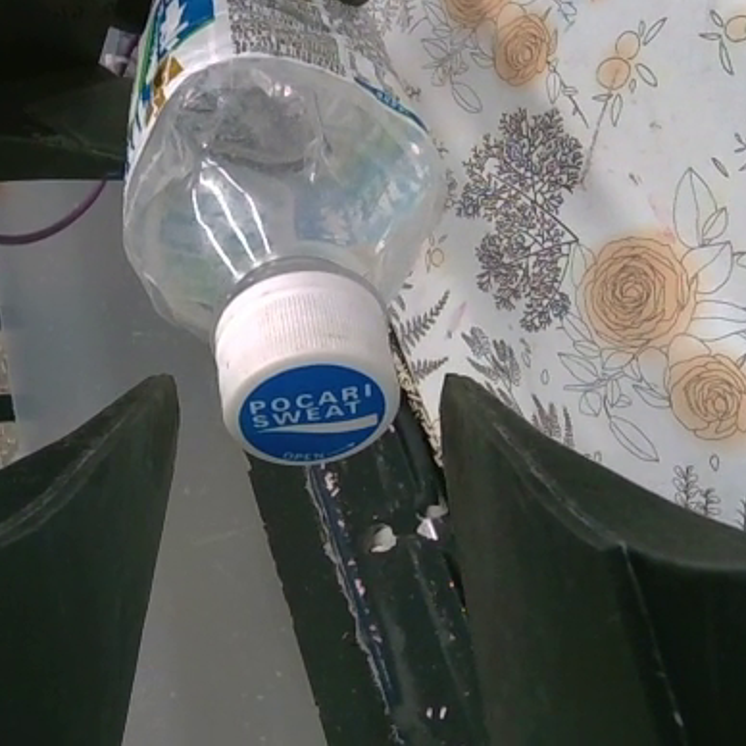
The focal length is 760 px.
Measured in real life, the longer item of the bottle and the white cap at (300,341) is the bottle.
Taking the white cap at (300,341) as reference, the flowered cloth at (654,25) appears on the right side in the photo.
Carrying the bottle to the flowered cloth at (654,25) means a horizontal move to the right in the frame.
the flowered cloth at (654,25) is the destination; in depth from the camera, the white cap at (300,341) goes farther
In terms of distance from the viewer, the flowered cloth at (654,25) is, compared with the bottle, farther.
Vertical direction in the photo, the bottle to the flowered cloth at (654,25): up.
